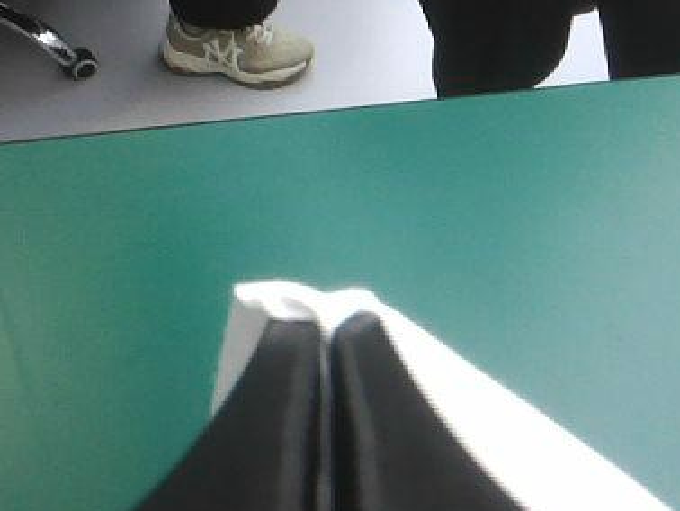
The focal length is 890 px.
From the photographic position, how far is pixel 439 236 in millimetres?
534

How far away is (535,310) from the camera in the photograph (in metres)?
0.51

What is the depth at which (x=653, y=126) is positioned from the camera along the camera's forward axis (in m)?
0.57

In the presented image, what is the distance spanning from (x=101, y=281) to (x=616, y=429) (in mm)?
291

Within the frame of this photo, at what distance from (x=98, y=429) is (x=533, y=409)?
0.731ft

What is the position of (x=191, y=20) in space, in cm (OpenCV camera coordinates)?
(-25.0, -39.4, 145.9)

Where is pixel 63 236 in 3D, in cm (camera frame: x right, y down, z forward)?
(-16.7, -1.2, 53.8)

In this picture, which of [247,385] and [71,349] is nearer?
[247,385]

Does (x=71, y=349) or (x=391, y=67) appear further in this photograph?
(x=391, y=67)

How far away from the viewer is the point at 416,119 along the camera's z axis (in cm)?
58.5

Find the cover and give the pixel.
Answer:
(520, 475)

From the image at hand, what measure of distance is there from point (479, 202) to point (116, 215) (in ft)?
0.73

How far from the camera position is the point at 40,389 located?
1.587 ft

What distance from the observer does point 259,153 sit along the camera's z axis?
57.2 centimetres

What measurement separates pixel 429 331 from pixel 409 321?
0.01 meters

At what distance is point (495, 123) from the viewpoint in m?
0.58

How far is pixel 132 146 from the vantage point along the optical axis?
57.8 cm

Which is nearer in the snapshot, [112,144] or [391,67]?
[112,144]
